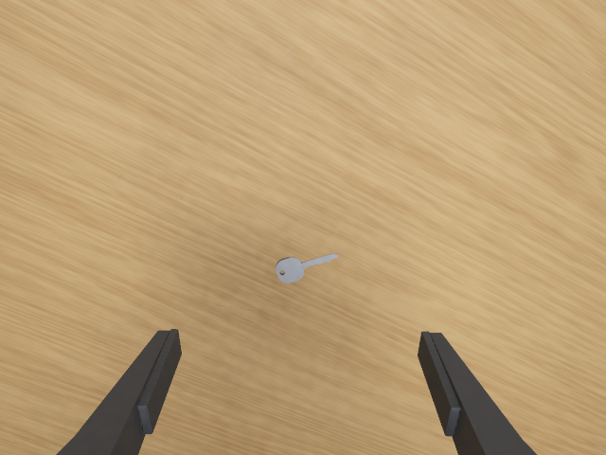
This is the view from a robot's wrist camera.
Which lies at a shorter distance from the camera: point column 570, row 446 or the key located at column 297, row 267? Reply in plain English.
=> The key located at column 297, row 267 is closest.
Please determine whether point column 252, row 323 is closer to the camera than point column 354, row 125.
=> no
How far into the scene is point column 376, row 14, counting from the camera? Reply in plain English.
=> Point column 376, row 14 sits about 265 millimetres away.
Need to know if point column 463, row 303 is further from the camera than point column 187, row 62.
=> yes
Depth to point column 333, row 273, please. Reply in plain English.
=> Point column 333, row 273 sits about 332 millimetres away.
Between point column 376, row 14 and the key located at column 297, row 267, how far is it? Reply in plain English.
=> I get 184 millimetres.
